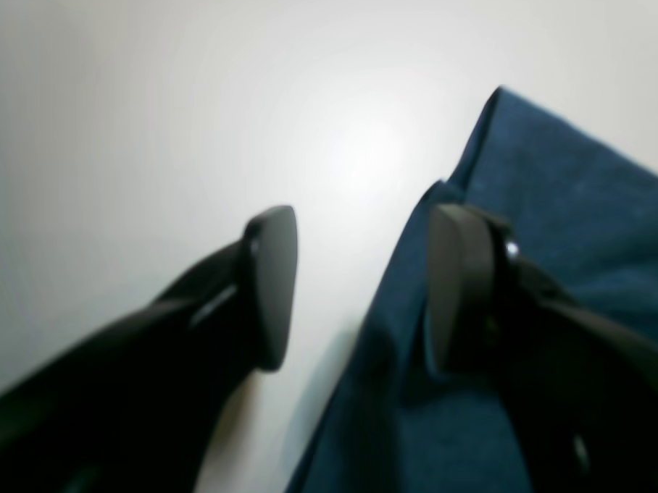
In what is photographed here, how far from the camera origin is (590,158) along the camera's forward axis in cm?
17.3

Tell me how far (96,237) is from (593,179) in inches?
8.28

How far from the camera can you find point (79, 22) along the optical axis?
185mm

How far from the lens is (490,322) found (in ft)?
0.271

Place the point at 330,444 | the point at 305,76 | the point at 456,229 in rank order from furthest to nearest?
the point at 305,76 → the point at 330,444 → the point at 456,229

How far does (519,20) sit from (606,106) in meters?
0.066

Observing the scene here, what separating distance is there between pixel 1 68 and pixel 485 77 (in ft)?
0.703

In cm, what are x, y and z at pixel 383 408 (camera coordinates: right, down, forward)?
(2.0, 5.9, 14.0)

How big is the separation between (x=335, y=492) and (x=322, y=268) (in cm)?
7.9

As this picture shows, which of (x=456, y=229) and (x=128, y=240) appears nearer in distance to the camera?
(x=456, y=229)

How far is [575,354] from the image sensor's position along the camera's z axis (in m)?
0.062

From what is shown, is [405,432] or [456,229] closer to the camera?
[456,229]

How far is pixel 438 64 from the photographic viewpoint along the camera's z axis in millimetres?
193

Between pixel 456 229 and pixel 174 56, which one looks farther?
pixel 174 56

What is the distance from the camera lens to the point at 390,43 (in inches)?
7.65

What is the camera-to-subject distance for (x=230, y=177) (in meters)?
0.167

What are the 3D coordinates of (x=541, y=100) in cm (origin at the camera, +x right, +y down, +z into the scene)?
(10.8, -7.4, 19.2)

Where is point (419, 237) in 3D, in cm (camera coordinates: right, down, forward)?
(3.8, -0.4, 16.2)

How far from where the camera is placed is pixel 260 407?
141 mm

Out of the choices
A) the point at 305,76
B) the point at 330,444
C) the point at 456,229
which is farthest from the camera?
the point at 305,76

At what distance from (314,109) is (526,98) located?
0.352 feet

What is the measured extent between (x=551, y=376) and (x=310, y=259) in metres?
0.104

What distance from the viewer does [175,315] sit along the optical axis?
0.072 metres
